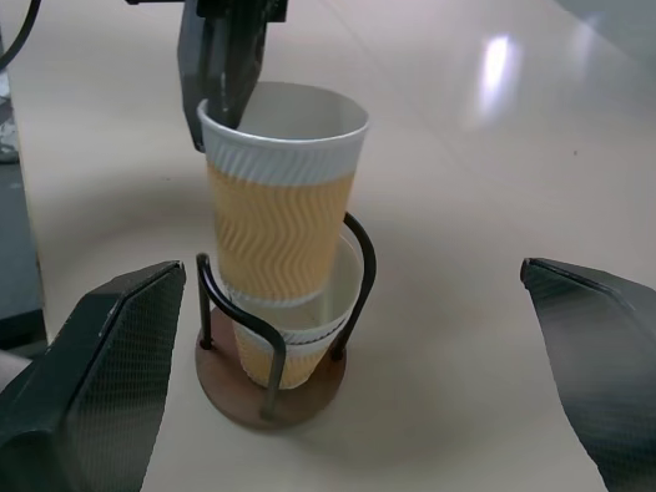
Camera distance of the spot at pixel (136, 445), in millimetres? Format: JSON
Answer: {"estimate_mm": 75}
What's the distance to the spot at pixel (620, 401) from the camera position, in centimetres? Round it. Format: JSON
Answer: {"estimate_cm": 7}
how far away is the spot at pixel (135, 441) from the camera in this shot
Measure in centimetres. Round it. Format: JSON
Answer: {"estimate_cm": 7}
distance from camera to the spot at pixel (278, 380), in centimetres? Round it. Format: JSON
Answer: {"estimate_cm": 27}
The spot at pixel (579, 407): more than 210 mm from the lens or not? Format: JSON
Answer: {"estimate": false}
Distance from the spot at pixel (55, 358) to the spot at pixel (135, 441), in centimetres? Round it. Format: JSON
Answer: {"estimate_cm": 2}
